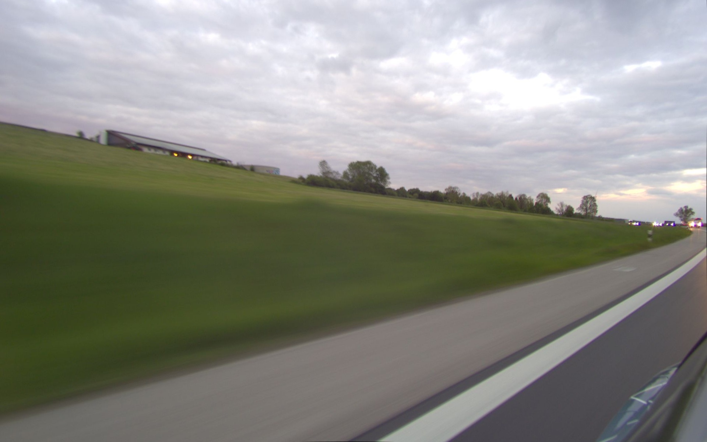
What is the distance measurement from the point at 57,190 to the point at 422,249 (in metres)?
9.54

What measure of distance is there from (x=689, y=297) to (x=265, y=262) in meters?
8.51

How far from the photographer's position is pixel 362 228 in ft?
39.2

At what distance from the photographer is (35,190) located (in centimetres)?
798

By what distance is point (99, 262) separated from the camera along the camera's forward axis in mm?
6293

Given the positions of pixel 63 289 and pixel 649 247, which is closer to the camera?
pixel 63 289

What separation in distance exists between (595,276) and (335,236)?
22.6 ft

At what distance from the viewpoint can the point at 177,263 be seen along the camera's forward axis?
6574mm

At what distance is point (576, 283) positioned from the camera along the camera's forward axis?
8477 millimetres

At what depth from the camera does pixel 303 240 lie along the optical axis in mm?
9921

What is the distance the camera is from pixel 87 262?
6.14 meters

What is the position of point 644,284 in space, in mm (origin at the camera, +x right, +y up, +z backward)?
(6824, -1509, -8441)

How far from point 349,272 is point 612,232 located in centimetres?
2412

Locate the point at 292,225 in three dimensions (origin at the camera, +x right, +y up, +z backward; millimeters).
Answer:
(-1623, -251, -10541)

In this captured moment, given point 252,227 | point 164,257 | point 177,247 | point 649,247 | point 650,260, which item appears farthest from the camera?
point 649,247

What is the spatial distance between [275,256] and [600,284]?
7405 mm

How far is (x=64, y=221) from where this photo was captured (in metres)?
7.17

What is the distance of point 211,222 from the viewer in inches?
363

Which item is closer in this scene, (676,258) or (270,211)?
(270,211)

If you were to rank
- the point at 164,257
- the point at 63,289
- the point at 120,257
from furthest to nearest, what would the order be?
the point at 164,257 > the point at 120,257 > the point at 63,289

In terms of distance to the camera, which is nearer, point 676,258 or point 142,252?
point 142,252

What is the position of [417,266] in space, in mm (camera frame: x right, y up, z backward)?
(1706, -1201, -9134)

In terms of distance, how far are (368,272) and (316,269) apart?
1.15 m
